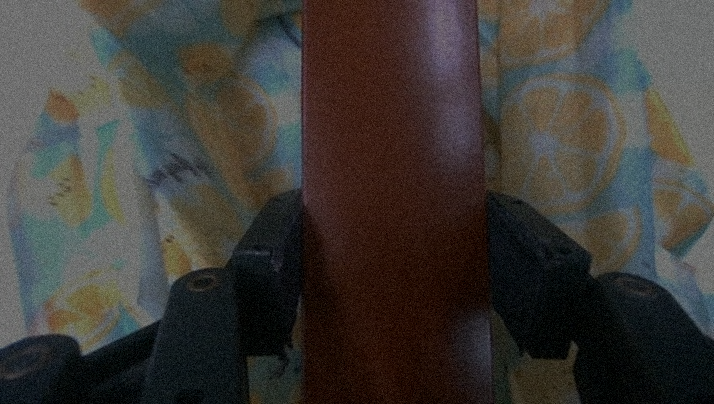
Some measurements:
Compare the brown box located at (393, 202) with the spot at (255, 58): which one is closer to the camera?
brown box located at (393, 202)
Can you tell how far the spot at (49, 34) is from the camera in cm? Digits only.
16.9
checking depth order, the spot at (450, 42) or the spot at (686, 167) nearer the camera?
spot at (450, 42)
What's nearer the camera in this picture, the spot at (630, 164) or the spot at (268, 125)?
spot at (630, 164)
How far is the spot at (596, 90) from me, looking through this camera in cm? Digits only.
11.7
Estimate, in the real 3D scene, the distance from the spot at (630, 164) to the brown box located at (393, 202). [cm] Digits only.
7.4
